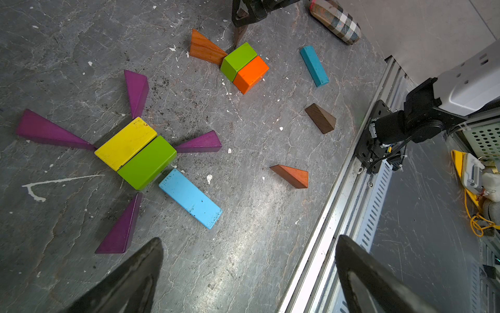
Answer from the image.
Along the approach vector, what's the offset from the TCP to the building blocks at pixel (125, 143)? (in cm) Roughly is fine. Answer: 12 centimetres
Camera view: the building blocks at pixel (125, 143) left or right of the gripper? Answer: left
